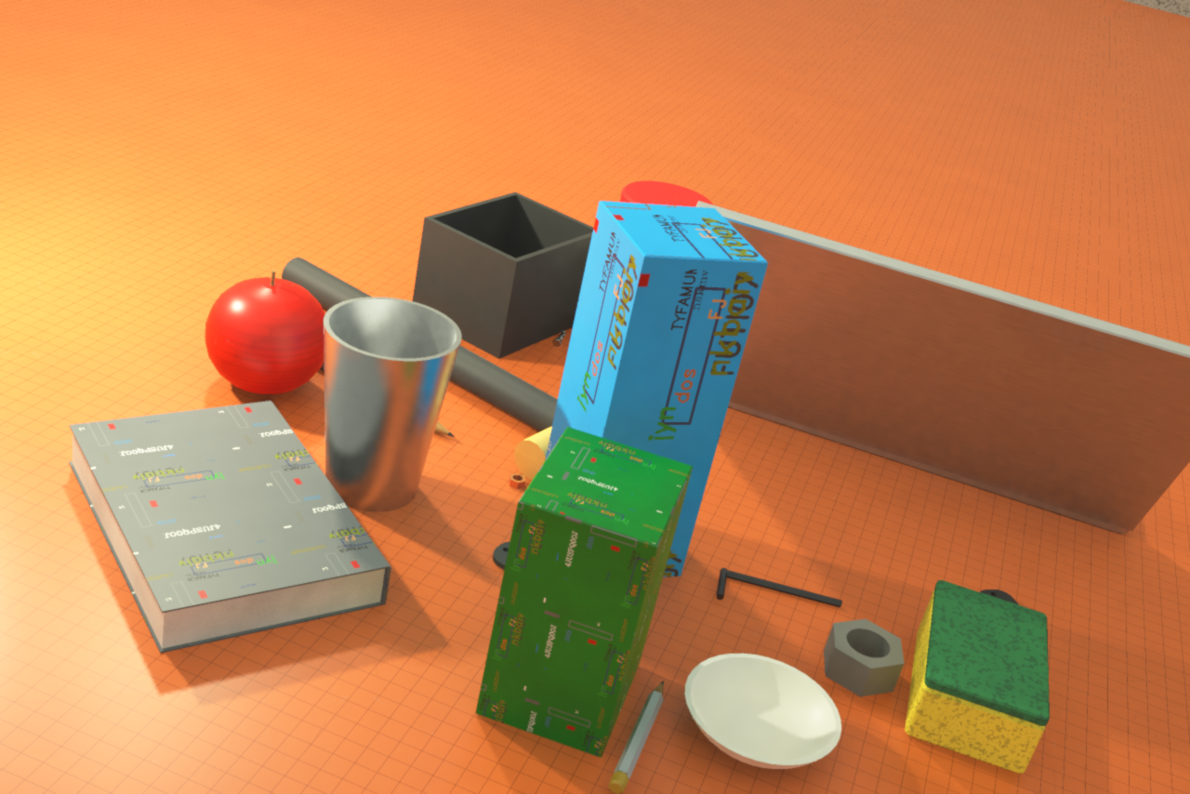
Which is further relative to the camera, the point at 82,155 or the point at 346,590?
the point at 82,155

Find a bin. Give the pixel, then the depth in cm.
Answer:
(500,284), 96.9 cm

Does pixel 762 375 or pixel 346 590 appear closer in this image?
pixel 346 590

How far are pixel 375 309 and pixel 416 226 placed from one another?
0.400 m

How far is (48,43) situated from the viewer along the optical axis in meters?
1.418

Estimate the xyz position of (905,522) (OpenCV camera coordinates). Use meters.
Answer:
(0.208, 0.085, 0.899)

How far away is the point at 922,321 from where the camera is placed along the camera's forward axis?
82.7cm

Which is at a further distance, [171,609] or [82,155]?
[82,155]

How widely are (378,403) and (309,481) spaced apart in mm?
62

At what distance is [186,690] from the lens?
634 mm

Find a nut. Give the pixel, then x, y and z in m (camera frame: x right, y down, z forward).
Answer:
(517, 481), at (-0.049, 0.053, 0.841)

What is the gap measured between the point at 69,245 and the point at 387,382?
16.18 inches

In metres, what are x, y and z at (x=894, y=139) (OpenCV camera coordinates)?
(0.390, -0.334, 1.743)

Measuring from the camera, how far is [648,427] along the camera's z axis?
2.389 feet

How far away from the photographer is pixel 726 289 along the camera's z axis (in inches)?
27.48

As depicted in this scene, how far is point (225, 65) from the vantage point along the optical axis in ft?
4.819

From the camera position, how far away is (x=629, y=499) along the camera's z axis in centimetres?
61.7

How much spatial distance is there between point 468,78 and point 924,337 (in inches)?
35.99

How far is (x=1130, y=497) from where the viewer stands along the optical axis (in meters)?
0.904
